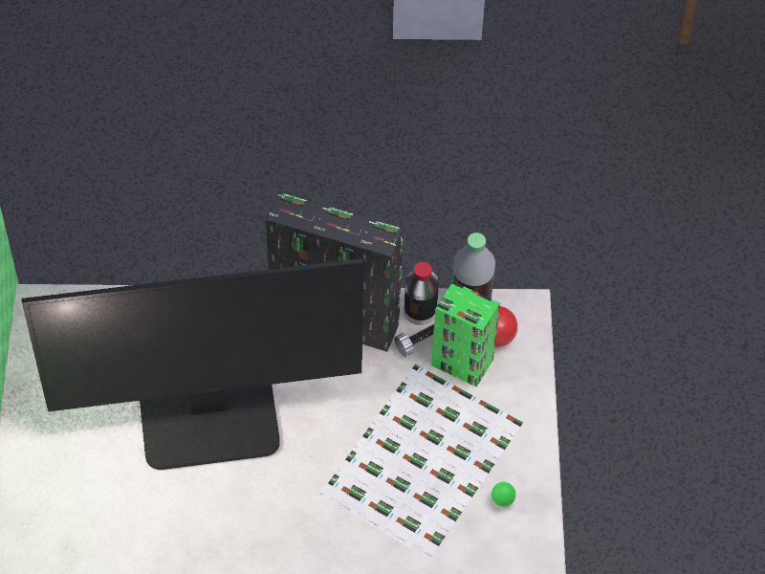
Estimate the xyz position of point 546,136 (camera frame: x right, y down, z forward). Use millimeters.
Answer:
(369, -339, 4458)

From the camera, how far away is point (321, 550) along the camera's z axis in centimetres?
313.1

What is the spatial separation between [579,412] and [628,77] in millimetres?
911

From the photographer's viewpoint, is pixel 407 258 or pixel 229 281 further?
pixel 407 258

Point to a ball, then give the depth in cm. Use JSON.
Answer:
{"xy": [503, 494], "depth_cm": 315.1}

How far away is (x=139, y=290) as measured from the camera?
2.92 m

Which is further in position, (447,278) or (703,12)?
(703,12)

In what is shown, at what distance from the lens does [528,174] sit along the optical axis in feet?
14.42

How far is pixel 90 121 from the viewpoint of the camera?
4.46 m

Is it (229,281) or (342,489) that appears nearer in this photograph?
(229,281)

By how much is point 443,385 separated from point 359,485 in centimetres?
23.7

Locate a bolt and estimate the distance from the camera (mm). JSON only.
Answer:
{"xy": [408, 342], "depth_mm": 3312}

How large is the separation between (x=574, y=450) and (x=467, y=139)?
82.3 centimetres

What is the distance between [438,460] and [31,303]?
732 millimetres

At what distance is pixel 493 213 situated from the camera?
4.33m

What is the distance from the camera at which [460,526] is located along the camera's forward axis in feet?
10.37

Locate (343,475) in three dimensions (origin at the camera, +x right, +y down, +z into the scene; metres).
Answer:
(-0.063, 0.306, 3.208)

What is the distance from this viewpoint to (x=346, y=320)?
10.088ft

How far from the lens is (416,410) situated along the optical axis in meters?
3.28
